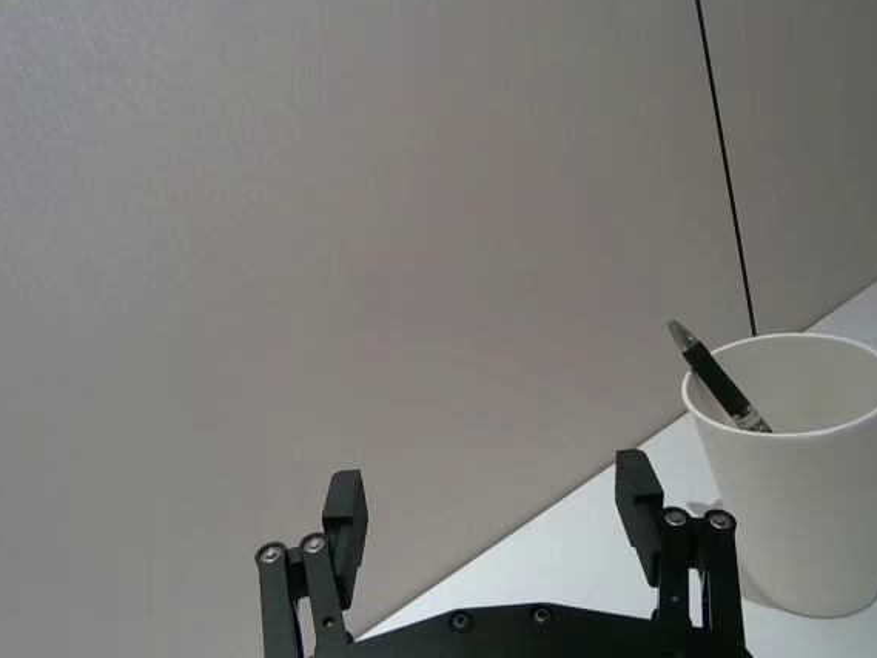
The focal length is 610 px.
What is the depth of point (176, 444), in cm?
29.7
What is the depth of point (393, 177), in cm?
33.6
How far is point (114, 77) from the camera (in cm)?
26.8
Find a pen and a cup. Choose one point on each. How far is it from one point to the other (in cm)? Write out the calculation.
Pen: at (698, 356), depth: about 30.2 cm
Cup: at (805, 487), depth: about 25.2 cm
Offset in the image plane: about 5.5 cm
Depth offset = 30.2 - 25.2 = 5.0 cm
Straight-line distance = sqrt(offset in the image plane^2 + depth offset^2) = sqrt(5.5^2 + 5.0^2) = 7.4 cm
